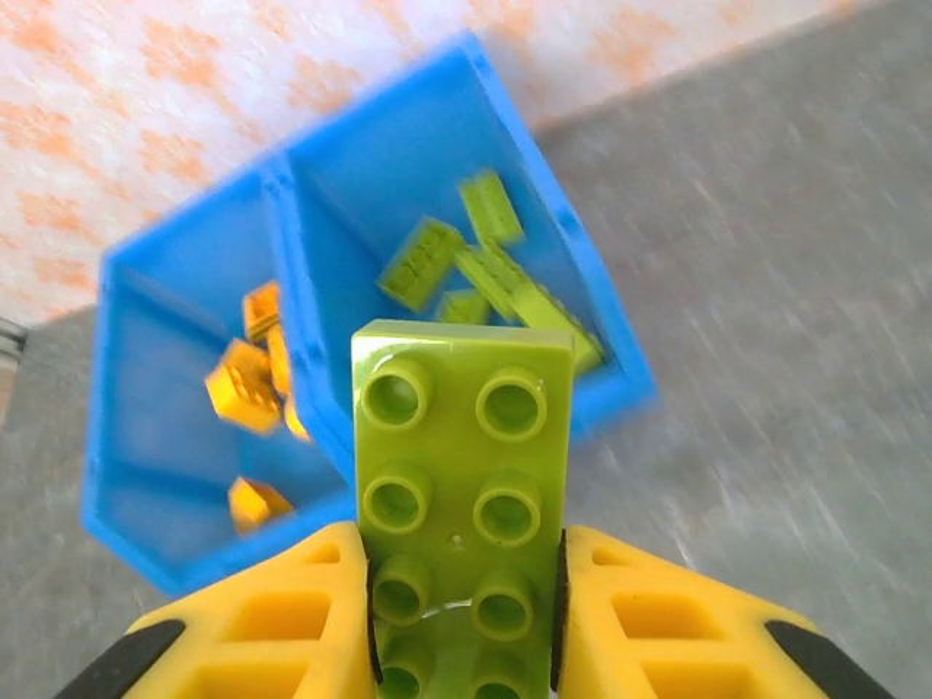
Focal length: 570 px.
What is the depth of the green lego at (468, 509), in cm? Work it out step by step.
Real size ≈ 3.0 cm
Endpoints: (357, 509), (562, 509)
Apparent size = 562 - 357 = 205 px
Depth = focal length · real size / apparent size = 570 · 3.0 / 205 = 8.3 cm
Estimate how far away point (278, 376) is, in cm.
40.9
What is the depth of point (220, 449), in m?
0.419
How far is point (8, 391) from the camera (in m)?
0.633
